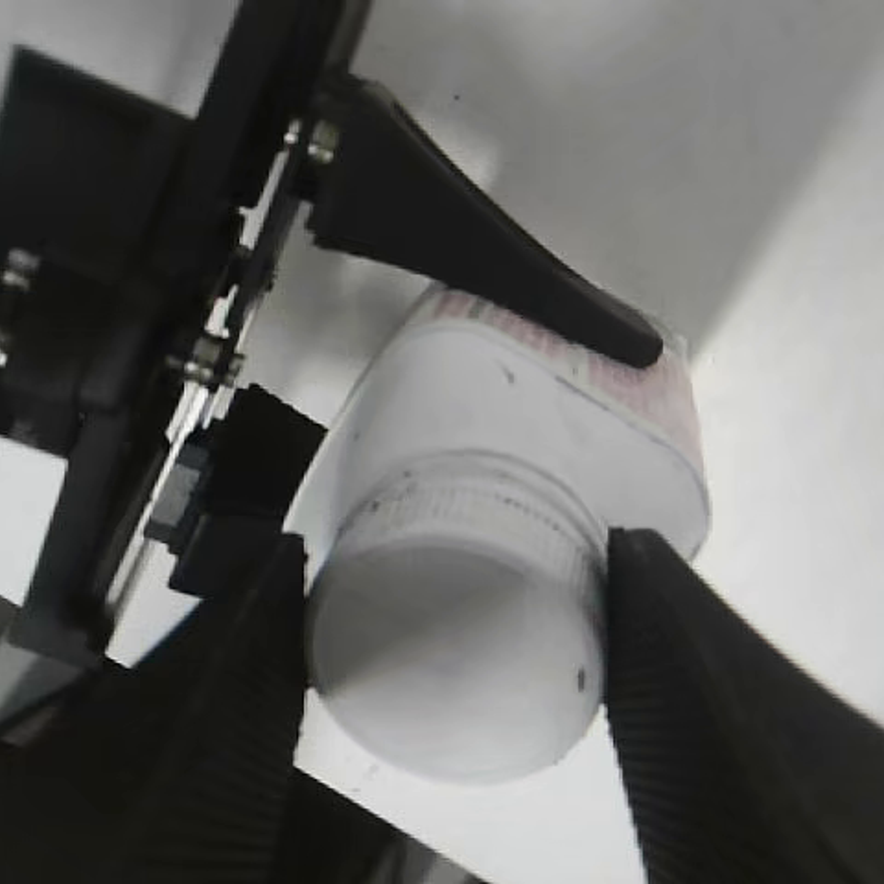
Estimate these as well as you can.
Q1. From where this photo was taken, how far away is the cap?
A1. It's about 107 mm away.

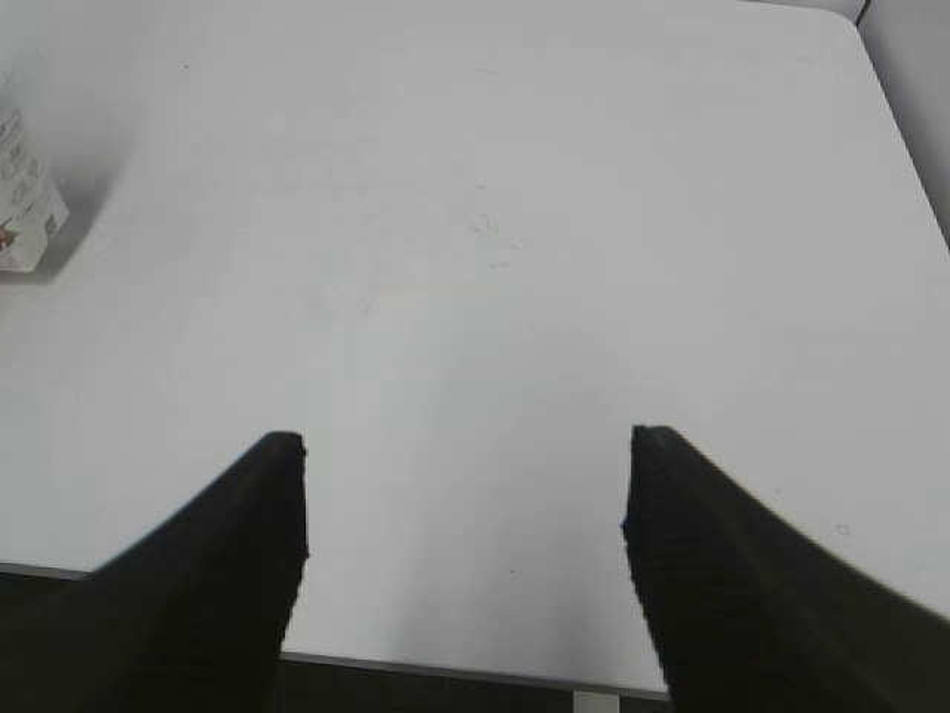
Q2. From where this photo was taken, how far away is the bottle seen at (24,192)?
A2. It's about 385 mm away.

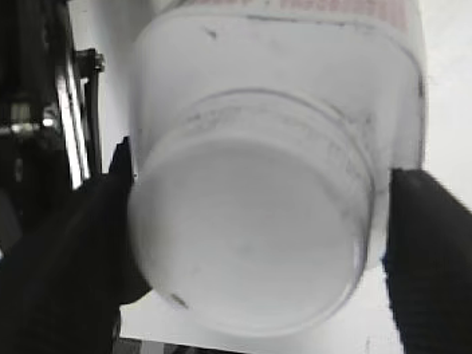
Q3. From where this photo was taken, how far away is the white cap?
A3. It's about 96 mm away.

